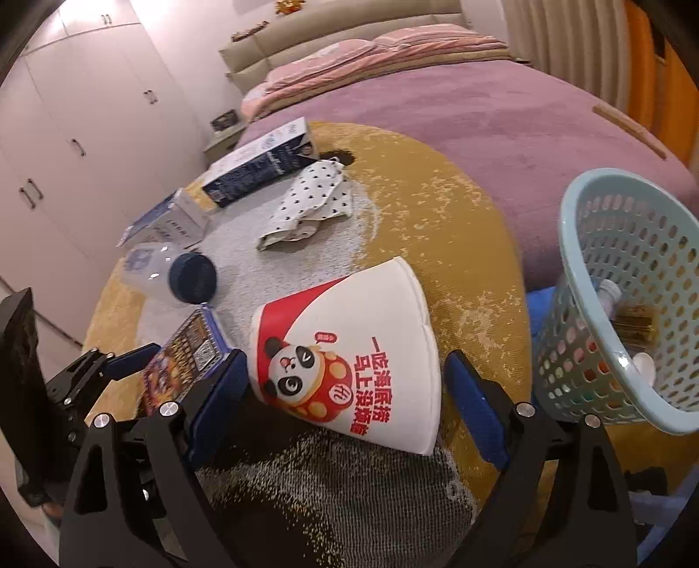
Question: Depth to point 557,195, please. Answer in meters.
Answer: That's 0.37 meters.

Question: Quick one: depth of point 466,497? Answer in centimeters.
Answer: 8 centimeters from the camera.

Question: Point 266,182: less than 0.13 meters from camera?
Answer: No

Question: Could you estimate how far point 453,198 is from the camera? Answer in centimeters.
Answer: Estimated at 17 centimeters.

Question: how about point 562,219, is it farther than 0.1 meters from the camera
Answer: Yes

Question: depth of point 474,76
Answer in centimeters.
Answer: About 86 centimeters from the camera.

